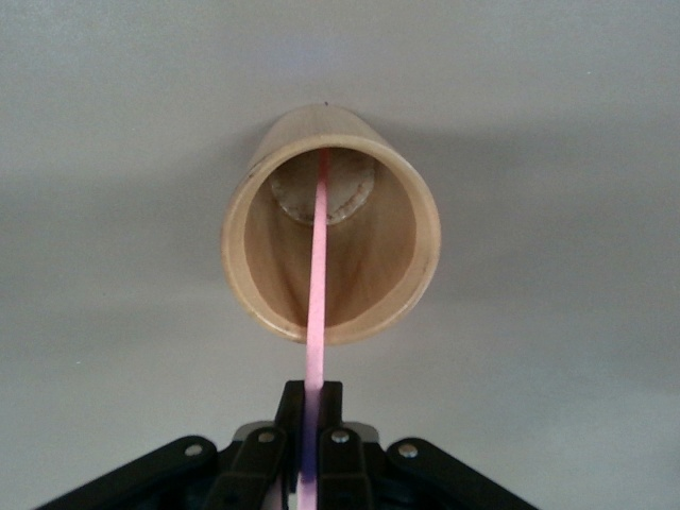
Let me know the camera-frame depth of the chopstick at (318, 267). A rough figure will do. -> Roughly 7 inches
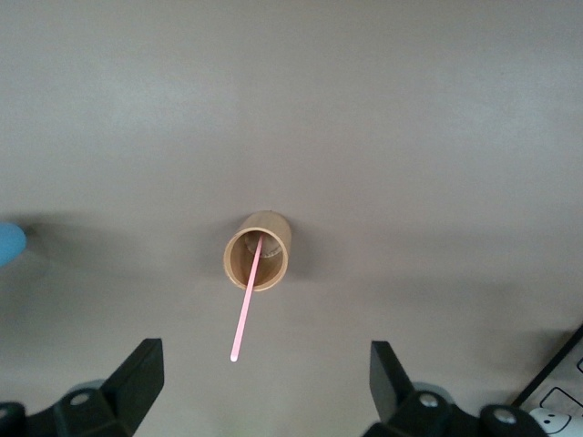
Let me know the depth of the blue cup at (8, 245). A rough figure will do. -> Roughly 19 inches
